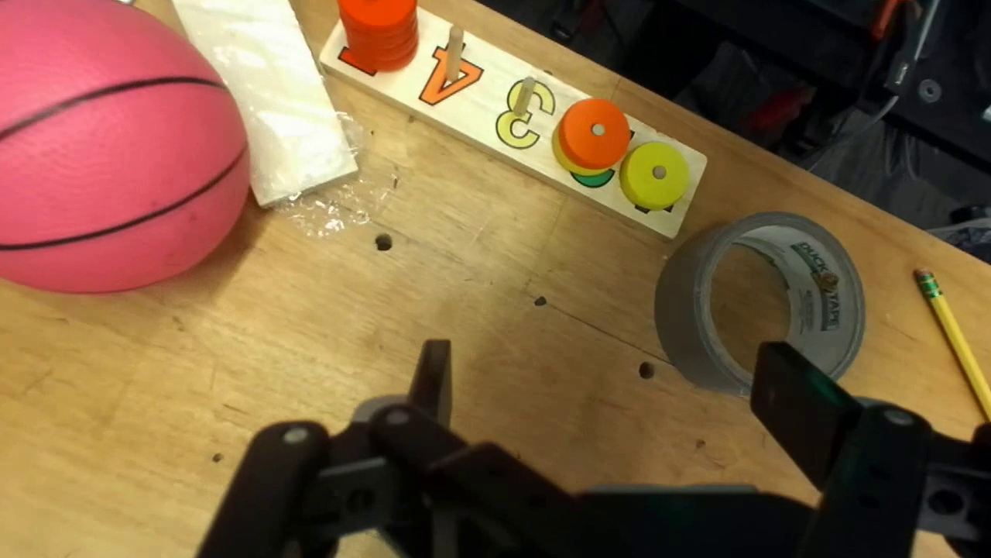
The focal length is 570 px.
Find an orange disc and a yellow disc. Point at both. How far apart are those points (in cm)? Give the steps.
Orange disc: at (593, 129), depth ~ 29.1 cm
Yellow disc: at (655, 167), depth ~ 30.4 cm
Offset across the image ~ 3.9 cm
Depth offset = 30.4 - 29.1 = 1.3 cm
Total distance = sqrt(offset across the image**2 + depth offset**2) = sqrt(3.9**2 + 1.3**2) = 4.1 cm
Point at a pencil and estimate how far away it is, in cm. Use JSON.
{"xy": [924, 276], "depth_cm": 33.7}
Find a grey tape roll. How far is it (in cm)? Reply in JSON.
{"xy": [796, 245], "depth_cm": 29.8}
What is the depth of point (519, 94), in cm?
30.7
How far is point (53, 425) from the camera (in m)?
0.271
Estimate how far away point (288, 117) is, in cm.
28.7
